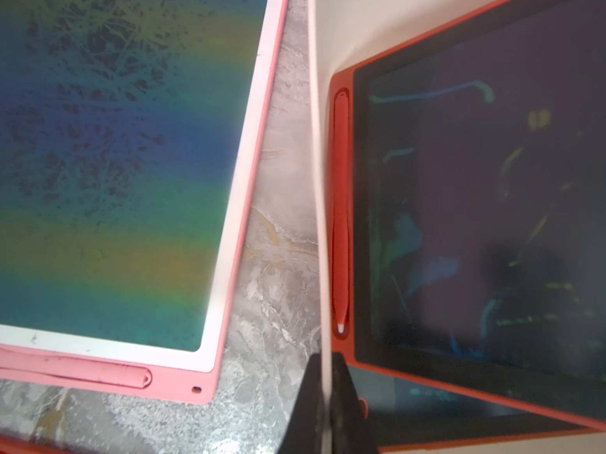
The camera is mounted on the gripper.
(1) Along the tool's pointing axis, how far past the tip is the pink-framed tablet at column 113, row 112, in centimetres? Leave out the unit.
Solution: 9
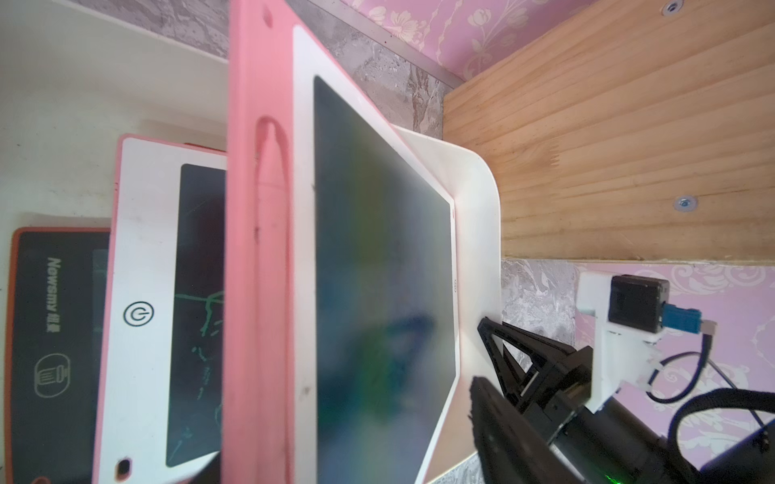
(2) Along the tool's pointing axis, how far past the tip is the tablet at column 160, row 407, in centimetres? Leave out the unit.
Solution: 4
